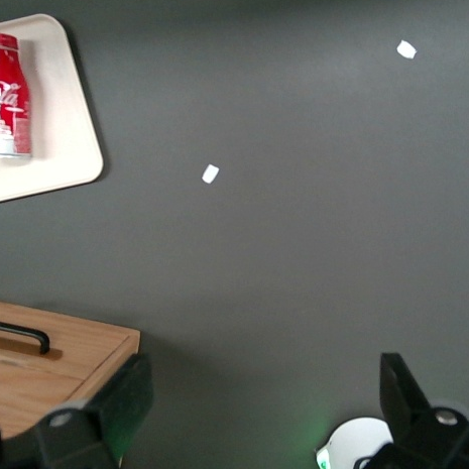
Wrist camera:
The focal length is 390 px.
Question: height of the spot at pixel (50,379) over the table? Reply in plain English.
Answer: Measured up from the table, the spot at pixel (50,379) is at 18.6 centimetres.

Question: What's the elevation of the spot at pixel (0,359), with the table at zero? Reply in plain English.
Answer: Measured up from the table, the spot at pixel (0,359) is at 16.6 centimetres.

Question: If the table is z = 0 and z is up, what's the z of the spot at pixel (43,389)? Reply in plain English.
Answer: Measured up from the table, the spot at pixel (43,389) is at 20.8 centimetres.

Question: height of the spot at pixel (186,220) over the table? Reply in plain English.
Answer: The spot at pixel (186,220) is 0.0 centimetres above the table.

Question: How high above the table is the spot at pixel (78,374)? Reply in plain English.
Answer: Relative to the table, the height of the spot at pixel (78,374) is 16.3 centimetres.

